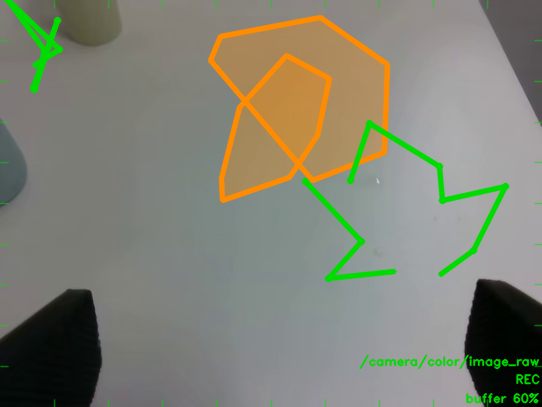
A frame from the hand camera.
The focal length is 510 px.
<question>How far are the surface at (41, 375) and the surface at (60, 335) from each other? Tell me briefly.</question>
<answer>Somewhere around 0.9 centimetres.</answer>
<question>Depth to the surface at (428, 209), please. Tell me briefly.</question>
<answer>The depth is 41.1 centimetres.</answer>
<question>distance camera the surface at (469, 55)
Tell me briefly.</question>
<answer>The surface at (469, 55) sits about 52.5 centimetres away.</answer>
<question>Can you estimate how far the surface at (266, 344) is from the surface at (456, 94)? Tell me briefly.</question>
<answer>Looks like 30.6 centimetres.</answer>
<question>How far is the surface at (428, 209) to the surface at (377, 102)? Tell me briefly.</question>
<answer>Just about 12.9 centimetres.</answer>
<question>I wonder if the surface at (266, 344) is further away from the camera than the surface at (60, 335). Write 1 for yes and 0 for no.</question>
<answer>1</answer>
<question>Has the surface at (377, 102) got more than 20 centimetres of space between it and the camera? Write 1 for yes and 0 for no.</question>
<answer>1</answer>
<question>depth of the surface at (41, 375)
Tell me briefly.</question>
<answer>The depth is 9.2 centimetres.</answer>
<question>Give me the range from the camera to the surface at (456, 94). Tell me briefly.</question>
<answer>49.0 centimetres, roughly.</answer>
